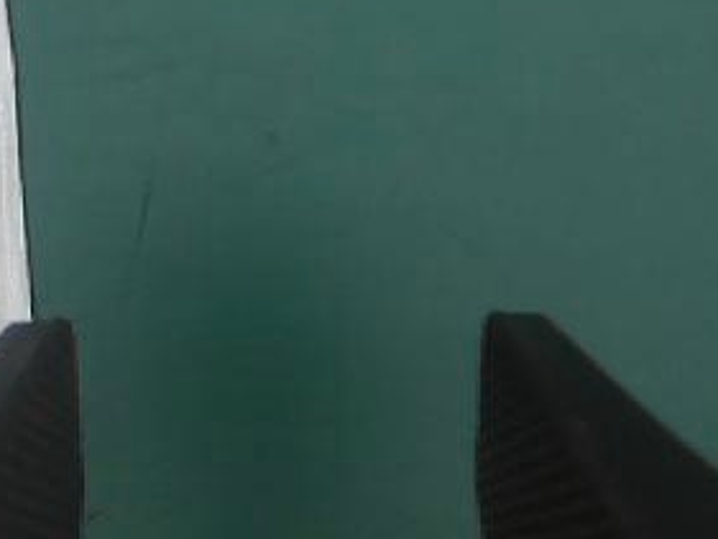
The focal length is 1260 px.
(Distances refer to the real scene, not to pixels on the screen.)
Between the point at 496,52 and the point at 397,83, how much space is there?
2.8 cm

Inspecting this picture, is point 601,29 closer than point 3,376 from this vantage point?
No

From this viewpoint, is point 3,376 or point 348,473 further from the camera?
point 348,473

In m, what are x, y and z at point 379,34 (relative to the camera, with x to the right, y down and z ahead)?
(0.006, -0.063, 0.338)

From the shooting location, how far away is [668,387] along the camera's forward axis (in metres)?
0.345

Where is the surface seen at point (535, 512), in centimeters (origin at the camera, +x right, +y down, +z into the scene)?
(1.4, 1.9, 10.7)

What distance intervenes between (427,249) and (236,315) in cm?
5.3

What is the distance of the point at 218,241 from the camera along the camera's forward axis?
1.093 ft

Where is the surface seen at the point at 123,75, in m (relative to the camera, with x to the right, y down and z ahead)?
(-0.063, -0.051, 0.330)

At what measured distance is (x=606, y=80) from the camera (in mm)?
343

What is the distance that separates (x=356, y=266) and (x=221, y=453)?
0.059 metres

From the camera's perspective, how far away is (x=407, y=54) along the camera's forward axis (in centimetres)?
33.9

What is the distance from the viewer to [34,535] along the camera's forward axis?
10.6 centimetres

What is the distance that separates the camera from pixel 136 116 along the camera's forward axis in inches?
13.03

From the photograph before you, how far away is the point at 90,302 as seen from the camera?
0.330 m

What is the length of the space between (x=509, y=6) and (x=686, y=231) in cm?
7.5

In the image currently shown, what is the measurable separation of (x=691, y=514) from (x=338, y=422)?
0.252 m

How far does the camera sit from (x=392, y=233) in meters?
0.338

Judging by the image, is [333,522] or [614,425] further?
[333,522]

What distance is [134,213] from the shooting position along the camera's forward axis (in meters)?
0.331
